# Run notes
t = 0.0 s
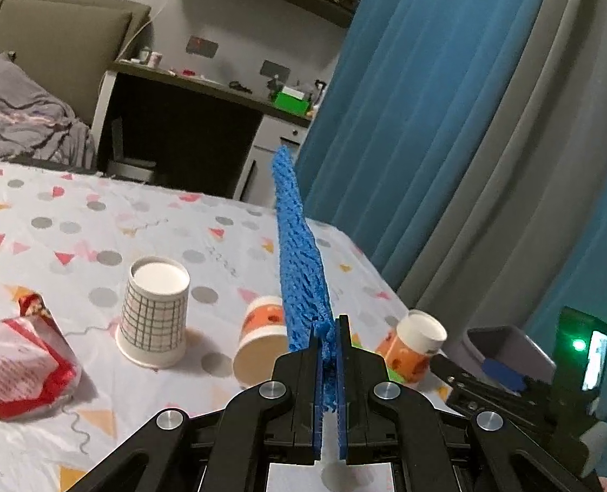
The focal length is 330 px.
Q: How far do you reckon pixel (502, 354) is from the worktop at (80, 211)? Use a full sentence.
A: The vector from pixel (502, 354) to the worktop at (80, 211) has a length of 777 millimetres.
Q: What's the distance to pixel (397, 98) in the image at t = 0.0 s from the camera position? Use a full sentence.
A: Pixel (397, 98) in the image at t = 0.0 s is at a depth of 897 millimetres.
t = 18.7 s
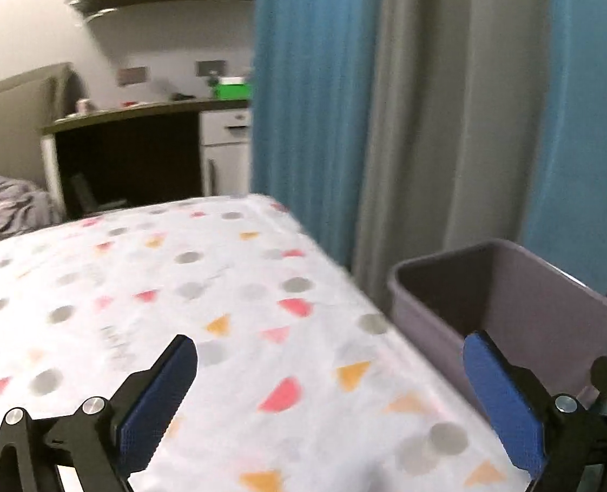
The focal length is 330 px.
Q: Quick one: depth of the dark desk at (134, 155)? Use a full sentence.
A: The scene depth at the dark desk at (134, 155) is 1391 millimetres.
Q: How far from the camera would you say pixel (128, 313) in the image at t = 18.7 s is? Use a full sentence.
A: The distance from the camera to pixel (128, 313) in the image at t = 18.7 s is 302 millimetres.
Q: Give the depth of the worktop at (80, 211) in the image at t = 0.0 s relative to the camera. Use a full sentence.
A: The worktop at (80, 211) in the image at t = 0.0 s sits 398 millimetres from the camera.
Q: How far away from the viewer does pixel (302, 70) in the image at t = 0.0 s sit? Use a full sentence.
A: The scene depth at pixel (302, 70) in the image at t = 0.0 s is 1784 millimetres.
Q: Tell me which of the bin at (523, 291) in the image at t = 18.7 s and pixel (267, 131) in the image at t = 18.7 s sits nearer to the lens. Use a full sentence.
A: Of the two, the bin at (523, 291) in the image at t = 18.7 s and pixel (267, 131) in the image at t = 18.7 s, the one nearest the camera is the bin at (523, 291) in the image at t = 18.7 s.
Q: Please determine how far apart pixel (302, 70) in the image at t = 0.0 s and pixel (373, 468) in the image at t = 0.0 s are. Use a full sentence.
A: A straight line from pixel (302, 70) in the image at t = 0.0 s to pixel (373, 468) in the image at t = 0.0 s would be 1990 millimetres long.
